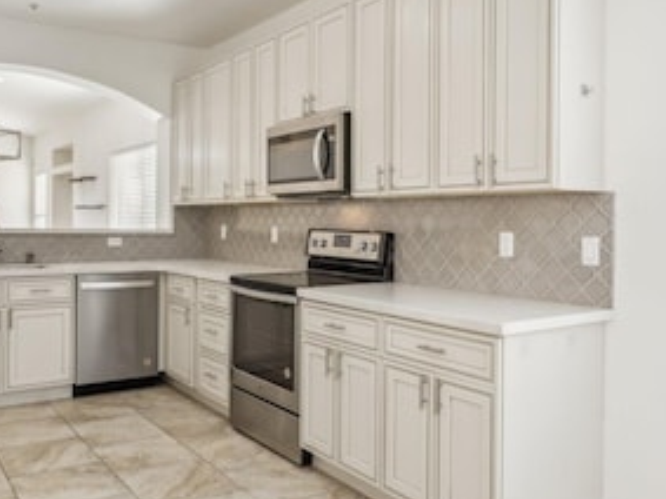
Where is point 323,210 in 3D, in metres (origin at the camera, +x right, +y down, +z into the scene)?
(-0.07, -0.25, 4.40)

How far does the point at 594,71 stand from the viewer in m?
2.67

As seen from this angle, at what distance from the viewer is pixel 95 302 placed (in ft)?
14.9

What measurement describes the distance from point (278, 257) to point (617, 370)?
8.47ft

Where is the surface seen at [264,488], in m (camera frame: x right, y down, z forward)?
(-0.31, 1.07, 3.10)

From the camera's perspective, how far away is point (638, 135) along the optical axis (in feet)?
8.46

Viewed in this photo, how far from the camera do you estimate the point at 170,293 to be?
187 inches

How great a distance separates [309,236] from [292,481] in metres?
1.62

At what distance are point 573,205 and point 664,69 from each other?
600 mm

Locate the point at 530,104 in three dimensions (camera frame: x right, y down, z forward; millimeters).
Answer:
(729, -541, 2638)

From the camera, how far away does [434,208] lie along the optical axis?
3565 mm

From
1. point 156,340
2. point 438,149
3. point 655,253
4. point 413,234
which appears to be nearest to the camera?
point 655,253

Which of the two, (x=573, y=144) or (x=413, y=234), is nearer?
(x=573, y=144)

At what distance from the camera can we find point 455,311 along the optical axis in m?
2.58

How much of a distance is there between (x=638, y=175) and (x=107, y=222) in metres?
6.66

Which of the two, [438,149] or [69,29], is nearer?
[438,149]

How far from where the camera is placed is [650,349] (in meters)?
2.57

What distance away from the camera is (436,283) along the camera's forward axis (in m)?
3.51

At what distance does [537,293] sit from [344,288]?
88 centimetres

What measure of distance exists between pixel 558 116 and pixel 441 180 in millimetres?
623

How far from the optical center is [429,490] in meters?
2.62

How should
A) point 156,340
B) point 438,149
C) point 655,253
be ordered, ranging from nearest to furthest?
point 655,253
point 438,149
point 156,340

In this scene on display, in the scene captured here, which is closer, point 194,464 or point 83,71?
point 194,464
